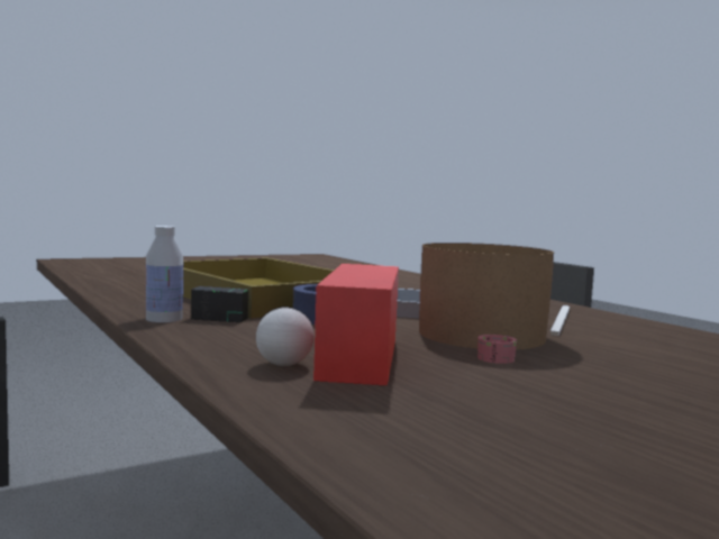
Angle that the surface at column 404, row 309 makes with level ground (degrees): 90
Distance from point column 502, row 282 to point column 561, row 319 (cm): 27.1
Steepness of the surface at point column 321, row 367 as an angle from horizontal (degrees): 90
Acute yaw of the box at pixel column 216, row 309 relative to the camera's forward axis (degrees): 83
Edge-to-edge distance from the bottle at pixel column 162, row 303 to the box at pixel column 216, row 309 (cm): 1.3
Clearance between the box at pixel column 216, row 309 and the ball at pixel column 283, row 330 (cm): 21.5
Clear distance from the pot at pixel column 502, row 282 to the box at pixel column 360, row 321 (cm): 5.1
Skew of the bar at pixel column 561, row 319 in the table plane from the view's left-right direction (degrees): 69
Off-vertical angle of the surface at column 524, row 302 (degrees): 1
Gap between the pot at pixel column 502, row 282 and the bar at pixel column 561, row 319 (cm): 1.7
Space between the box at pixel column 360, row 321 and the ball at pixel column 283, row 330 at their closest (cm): 1.0
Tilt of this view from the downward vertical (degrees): 83
